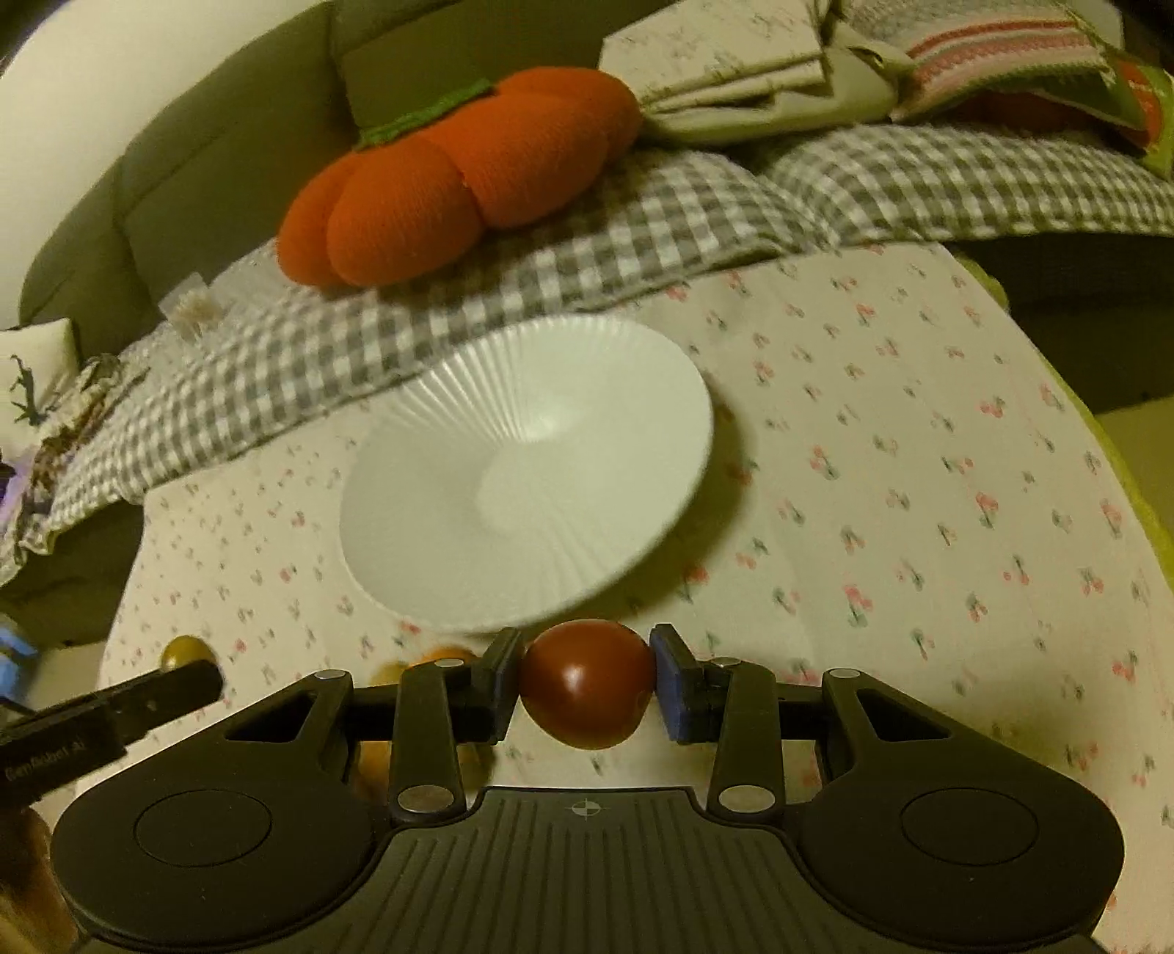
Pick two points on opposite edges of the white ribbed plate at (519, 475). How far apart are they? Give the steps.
Physical size: about 20.6 cm
Opposite edges: (356, 582), (692, 363)
Size in pixels = sqrt((692 - 356)^2 + (582 - 363)^2) = 401 px
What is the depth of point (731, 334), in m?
0.340
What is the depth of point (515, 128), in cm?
33.5
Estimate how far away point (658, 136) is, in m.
0.467
